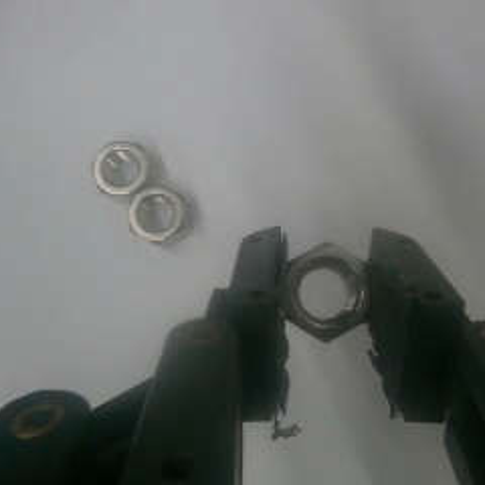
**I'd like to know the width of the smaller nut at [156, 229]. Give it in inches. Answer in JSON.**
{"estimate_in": 0.9}

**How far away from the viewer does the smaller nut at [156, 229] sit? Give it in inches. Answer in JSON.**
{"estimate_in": 6.9}

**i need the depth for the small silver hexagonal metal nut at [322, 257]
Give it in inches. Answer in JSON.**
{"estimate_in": 3.6}

